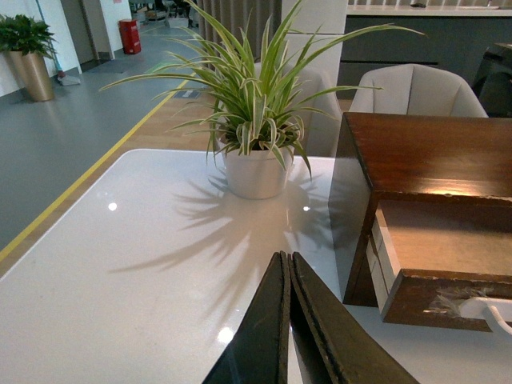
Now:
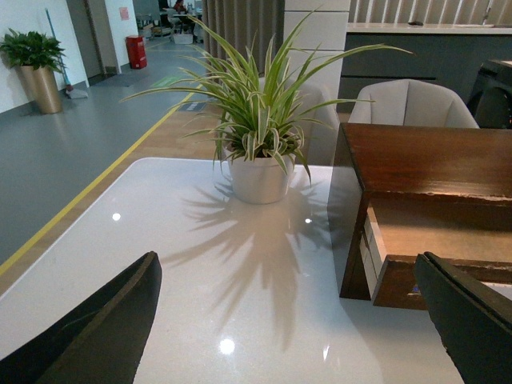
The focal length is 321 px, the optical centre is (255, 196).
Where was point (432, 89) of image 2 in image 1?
[438, 74]
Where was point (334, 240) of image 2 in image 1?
[335, 239]
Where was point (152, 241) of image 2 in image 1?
[140, 241]
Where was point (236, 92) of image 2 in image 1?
[230, 79]
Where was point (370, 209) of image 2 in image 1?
[378, 211]
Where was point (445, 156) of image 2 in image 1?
[460, 150]
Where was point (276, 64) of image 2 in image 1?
[273, 48]
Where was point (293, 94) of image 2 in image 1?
[291, 80]
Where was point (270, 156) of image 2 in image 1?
[266, 149]
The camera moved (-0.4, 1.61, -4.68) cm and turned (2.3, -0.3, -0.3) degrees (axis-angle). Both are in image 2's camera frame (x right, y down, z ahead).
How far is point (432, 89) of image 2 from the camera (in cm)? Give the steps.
In image 1: (438, 74)
Lens distortion: small
Corrected for the turn = (438, 74) rotated by (-2.3, 0.3, 0.3) degrees = (438, 89)
Parallax in x = 438 - 432 = 6 px, too small to triangulate
Depth by eye ~ 114.1 cm
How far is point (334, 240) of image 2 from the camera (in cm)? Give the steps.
In image 1: (335, 239)
Lens distortion: small
Corrected for the turn = (335, 239) rotated by (-2.3, 0.3, 0.3) degrees = (337, 253)
Parallax in y = 253 - 240 = 13 px
Pixels from centre = 253 - 196 = 57 px
Depth = (focal length * move down - pixels from centre * move ahead) / parallax = (321 * 1.61 - 57 * (-4.68)) / 13 = (516.81 - (-266.76)) / 13 = 783.57 / 13 = 60.3 cm
